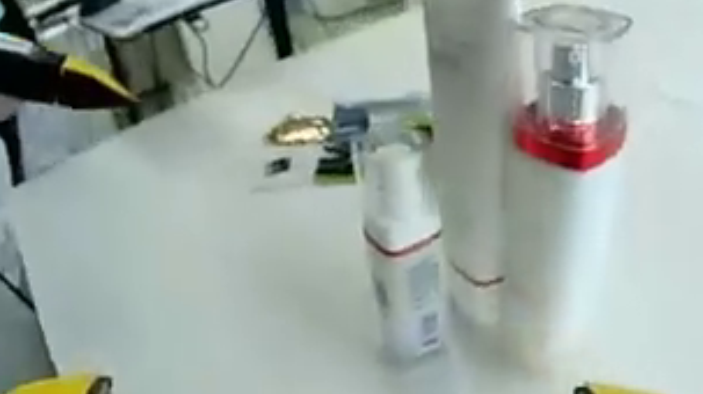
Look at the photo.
If I put my fingers on the left side of the small bottle at (400, 214), from the camera's view, are they between the small bottle at (400, 214) and the larger red-collared bottle at (569, 126)?
A. yes
B. no
Answer:
B
With pixel x growing to the right, is the x of the larger red-collared bottle at (569, 126) minus the x of the small bottle at (400, 214) negative or positive?
A. negative
B. positive
Answer:
B
